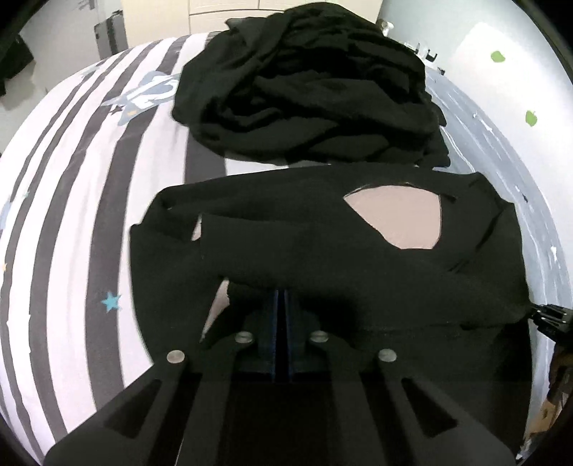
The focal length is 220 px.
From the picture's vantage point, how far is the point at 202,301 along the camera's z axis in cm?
12.3

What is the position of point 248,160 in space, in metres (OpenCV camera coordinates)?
(-0.031, -0.069, 0.196)

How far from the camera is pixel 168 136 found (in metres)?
0.20

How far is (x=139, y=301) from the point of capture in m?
0.12

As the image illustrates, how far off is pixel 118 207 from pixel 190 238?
86mm

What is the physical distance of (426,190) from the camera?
0.688 ft

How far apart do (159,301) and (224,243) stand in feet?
0.18

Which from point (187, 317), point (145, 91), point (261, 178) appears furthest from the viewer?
point (145, 91)

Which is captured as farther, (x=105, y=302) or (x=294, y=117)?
(x=294, y=117)

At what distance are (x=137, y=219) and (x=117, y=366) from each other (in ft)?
0.39

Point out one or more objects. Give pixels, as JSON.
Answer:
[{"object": "black garment", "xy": [322, 251]}]

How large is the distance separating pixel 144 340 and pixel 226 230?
92 mm

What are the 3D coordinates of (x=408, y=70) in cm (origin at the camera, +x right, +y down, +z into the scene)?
(15.6, -20.3, 18.0)

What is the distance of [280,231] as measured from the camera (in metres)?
0.14

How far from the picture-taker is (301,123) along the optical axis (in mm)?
190

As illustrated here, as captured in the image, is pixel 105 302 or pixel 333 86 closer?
pixel 105 302

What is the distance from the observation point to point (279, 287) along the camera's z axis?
0.404 feet

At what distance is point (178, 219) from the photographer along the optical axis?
15.1 centimetres
